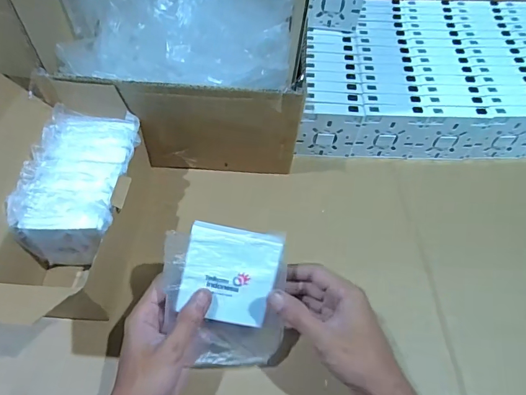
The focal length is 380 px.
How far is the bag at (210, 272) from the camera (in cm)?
36.3
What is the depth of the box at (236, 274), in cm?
35.4
